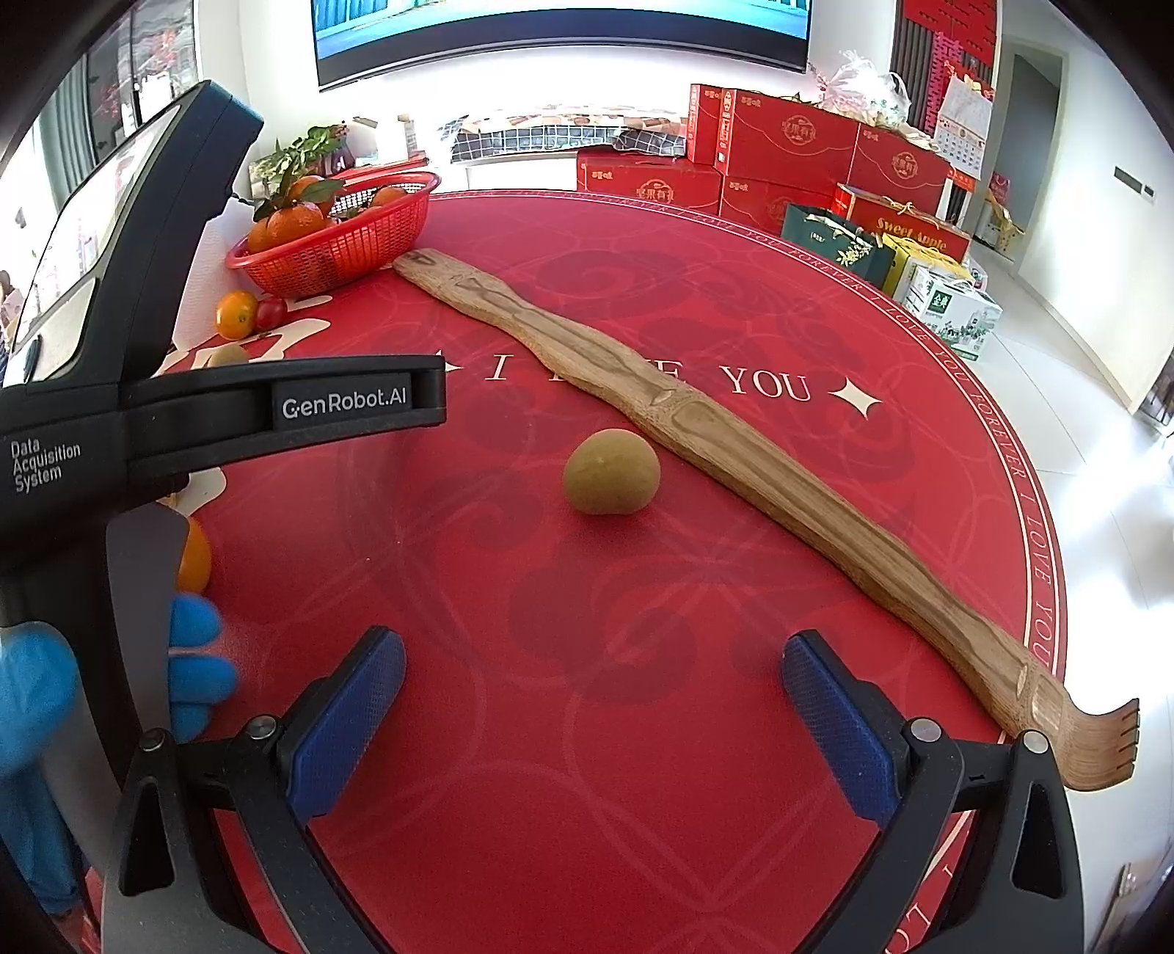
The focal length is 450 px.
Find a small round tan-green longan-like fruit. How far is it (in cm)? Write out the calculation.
Pixel: (609, 472)
Endpoints: (563, 471), (660, 471)
Size in the image = 660 − 563 = 97 px
True size ≈ 2.8 cm
Depth = focal length × true size / size in the image = 450 × 2.8 / 97 = 13.0 cm
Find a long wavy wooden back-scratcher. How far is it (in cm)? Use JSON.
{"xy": [733, 448], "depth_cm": 14.4}
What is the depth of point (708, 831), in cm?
8.3
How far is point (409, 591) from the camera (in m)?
0.121
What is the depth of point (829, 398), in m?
0.173
